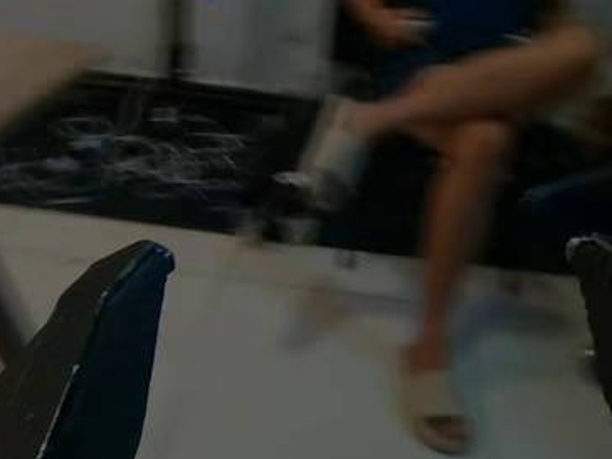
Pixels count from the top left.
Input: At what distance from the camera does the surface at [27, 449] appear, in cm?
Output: about 6.9 cm
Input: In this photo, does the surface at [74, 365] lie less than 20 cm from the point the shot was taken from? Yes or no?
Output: yes
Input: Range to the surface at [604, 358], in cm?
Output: about 10.0 cm
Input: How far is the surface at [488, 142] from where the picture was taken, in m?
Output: about 1.195 m
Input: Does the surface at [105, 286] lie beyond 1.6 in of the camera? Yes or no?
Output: yes
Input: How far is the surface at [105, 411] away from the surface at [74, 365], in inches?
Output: about 0.3 in
